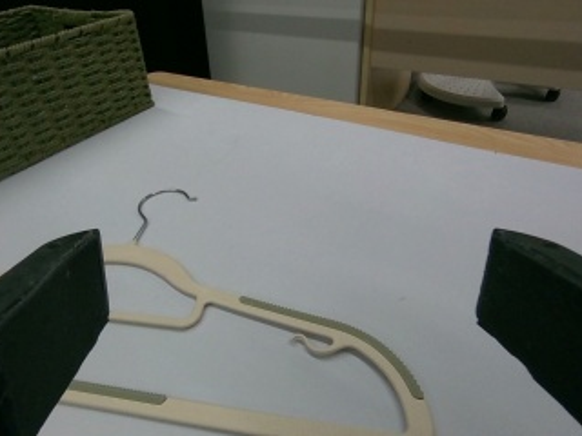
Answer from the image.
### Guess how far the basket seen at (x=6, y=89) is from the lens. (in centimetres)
37.4 centimetres

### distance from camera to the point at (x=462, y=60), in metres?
1.332 metres

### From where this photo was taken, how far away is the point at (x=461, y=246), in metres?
0.297 metres

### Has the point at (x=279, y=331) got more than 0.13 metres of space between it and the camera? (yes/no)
Yes

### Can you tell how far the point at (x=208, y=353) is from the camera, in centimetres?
23.1 centimetres

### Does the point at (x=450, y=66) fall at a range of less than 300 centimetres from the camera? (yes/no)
Yes

